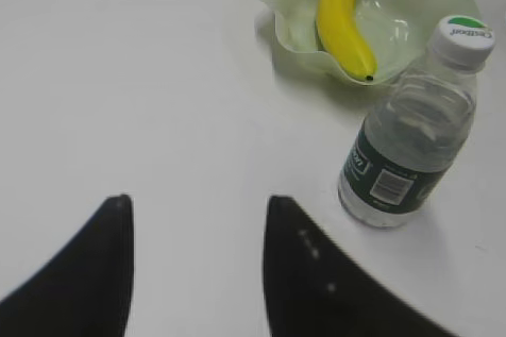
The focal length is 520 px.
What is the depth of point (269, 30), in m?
0.554
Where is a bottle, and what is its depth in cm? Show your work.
Position in the image: (406, 139)
Endpoints: (386, 96), (459, 150)
Apparent size = √((459 − 386)² + (150 − 96)²) = 91 px
Physical size ≈ 5.5 cm
Distance = focal length × physical size / apparent size = 520 × 5.5 / 91 = 31.4 cm
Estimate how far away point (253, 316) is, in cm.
35.0
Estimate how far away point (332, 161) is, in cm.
43.9
